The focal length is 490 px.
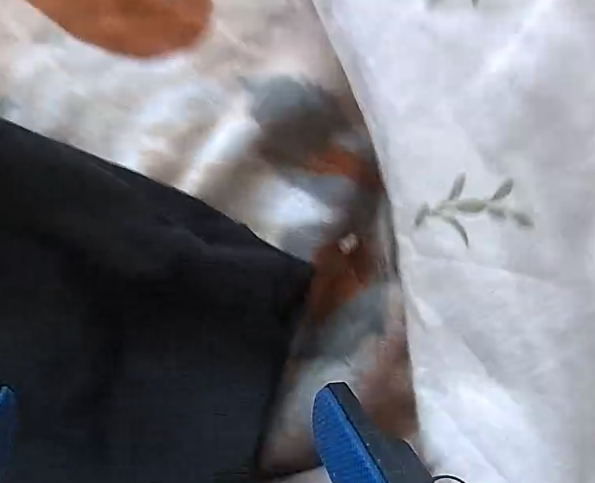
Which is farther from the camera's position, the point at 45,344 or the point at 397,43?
the point at 45,344

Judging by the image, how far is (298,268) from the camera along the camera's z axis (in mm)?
157

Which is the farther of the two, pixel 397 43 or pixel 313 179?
pixel 313 179

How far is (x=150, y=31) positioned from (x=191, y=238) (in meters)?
0.09

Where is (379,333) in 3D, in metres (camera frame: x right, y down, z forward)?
(0.028, 0.030, 0.161)

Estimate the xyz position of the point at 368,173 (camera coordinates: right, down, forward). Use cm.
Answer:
(2.7, -2.5, 18.1)

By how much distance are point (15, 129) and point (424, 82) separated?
0.13m

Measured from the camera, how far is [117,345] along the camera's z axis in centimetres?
14.6

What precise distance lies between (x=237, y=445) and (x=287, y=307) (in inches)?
1.80

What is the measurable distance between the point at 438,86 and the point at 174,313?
10.3cm

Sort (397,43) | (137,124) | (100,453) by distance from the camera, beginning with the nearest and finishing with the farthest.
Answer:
1. (397,43)
2. (100,453)
3. (137,124)

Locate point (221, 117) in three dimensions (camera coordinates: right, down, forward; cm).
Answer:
(-2.7, -4.5, 17.4)

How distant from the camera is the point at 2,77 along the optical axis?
0.16m

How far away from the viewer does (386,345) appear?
0.526ft

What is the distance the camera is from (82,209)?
0.14 m

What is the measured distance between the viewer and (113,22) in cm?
17.5

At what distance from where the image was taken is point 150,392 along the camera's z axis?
0.473ft

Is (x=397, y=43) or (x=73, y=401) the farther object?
(x=73, y=401)

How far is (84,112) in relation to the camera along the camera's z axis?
0.16m

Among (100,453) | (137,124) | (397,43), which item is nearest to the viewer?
(397,43)

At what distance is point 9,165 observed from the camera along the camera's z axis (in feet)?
0.43
